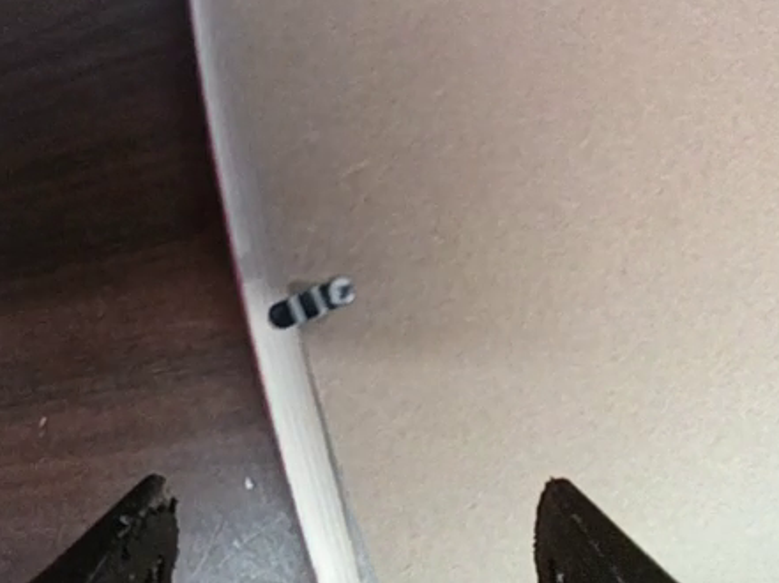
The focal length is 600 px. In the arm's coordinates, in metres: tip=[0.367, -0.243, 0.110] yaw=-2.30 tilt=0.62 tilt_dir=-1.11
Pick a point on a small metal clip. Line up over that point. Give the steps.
Small metal clip: pixel (306, 306)
Where the gripper would land: (287, 420)
Gap right in the image ~ 0.003 m
Gap up in the image ~ 0.035 m
Image right, in the arm's axes = (cos(yaw), sin(yaw)) = (cos(-2.30), sin(-2.30)) = (-0.666, -0.746)
Image up, in the arm's axes = (-sin(yaw), cos(yaw)) = (0.746, -0.666)
Move = gap right * image right + gap up * image up = 0.003 * (-0.666, -0.746) + 0.035 * (0.746, -0.666) = (0.024, -0.026) m
Goal = tip + move = (0.367, -0.243) + (0.024, -0.026) = (0.391, -0.269) m
Length of the move = sqrt(0.024**2 + (-0.026)**2) = 0.035 m
Lined up to begin with (within 0.02 m)? 0.035 >= 0.02, so no
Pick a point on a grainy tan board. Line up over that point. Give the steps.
Grainy tan board: pixel (573, 99)
Where the gripper would land: (287, 420)
Gap right in the image ~ 0.075 m
Gap up in the image ~ 0.092 m
Image right, in the arm's axes = (cos(yaw), sin(yaw)) = (cos(-2.30), sin(-2.30)) = (-0.666, -0.746)
Image up, in the arm's axes = (-sin(yaw), cos(yaw)) = (0.746, -0.666)
Move = gap right * image right + gap up * image up = 0.075 * (-0.666, -0.746) + 0.092 * (0.746, -0.666) = (0.019, -0.117) m
Goal = tip + move = (0.367, -0.243) + (0.019, -0.117) = (0.386, -0.360) m
Length of the move = sqrt(0.019**2 + (-0.117)**2) = 0.119 m
Lined up to begin with (within 0.02 m)? 0.119 >= 0.02, so no
